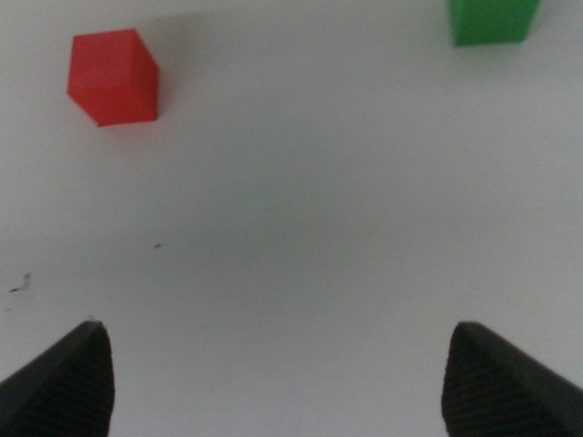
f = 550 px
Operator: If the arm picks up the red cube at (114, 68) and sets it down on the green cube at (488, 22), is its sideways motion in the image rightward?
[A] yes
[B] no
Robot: A
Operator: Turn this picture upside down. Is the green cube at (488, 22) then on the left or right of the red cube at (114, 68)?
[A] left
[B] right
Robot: A
